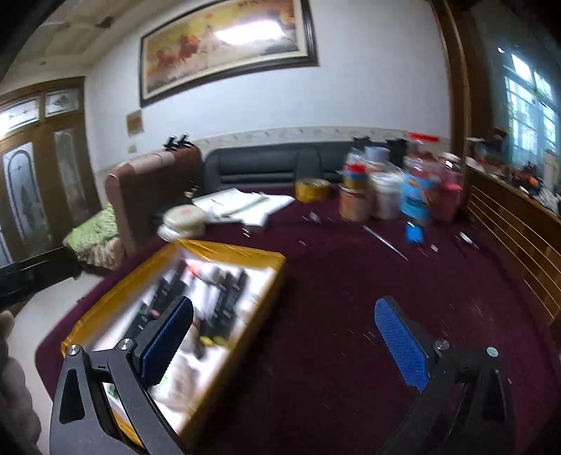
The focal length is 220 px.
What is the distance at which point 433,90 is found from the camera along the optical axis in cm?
111.8

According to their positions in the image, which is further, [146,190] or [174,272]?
[146,190]

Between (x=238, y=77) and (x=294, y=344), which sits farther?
(x=238, y=77)

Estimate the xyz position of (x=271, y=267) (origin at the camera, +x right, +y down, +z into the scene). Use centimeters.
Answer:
(-1.5, 4.6, 33.5)

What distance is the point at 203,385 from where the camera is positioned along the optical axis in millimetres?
177

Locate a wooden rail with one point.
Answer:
(508,224)

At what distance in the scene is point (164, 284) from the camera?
31.7cm

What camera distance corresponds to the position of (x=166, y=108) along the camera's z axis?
1.68 meters

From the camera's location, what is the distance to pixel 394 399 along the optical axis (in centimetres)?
14.8

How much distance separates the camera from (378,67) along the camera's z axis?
3.901 ft

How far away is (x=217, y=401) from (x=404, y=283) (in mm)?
306

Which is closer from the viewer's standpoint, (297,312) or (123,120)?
(297,312)

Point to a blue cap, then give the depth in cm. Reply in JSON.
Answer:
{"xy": [414, 233], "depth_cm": 40.6}

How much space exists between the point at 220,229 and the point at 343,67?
166.3 cm

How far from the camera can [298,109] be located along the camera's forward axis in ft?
5.02

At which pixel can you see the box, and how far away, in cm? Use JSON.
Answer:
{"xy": [245, 256], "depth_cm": 34.8}

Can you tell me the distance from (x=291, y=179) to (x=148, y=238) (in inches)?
44.28

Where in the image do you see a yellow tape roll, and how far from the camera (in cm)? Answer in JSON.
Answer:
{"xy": [312, 189], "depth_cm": 62.5}

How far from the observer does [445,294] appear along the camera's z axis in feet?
0.85

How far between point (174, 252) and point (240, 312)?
8.26 inches

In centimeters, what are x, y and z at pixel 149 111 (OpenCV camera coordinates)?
(-143.6, -136.4, 171.9)
